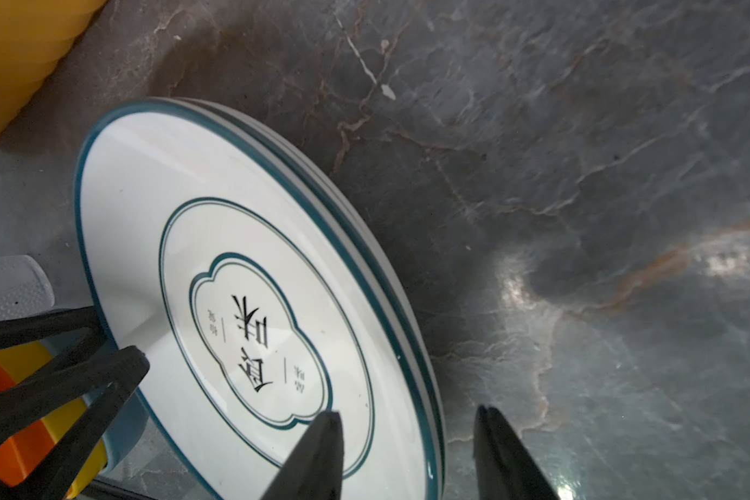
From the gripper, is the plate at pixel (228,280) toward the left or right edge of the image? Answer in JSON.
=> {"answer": "left"}
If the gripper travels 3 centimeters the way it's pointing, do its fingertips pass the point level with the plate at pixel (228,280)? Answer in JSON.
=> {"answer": false}
